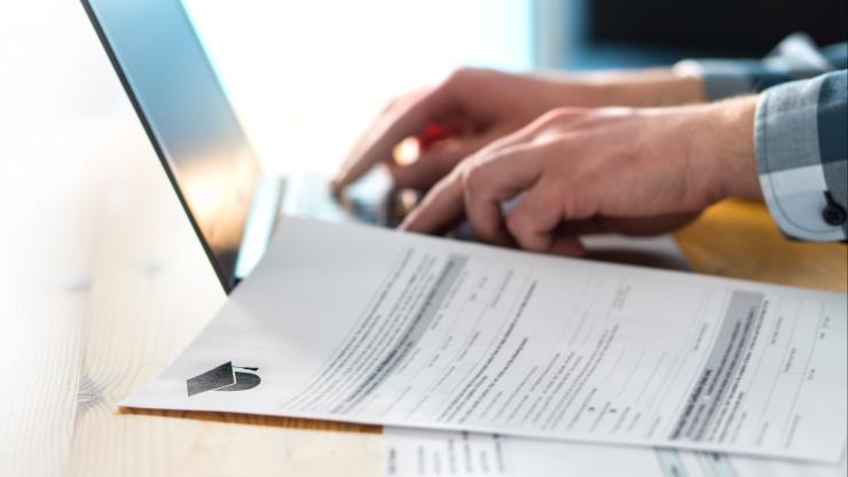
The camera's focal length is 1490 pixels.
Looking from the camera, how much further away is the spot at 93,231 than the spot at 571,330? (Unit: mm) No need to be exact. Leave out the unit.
131
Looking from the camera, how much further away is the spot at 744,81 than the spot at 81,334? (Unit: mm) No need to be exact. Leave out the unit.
202
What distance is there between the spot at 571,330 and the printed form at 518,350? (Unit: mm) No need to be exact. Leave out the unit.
27
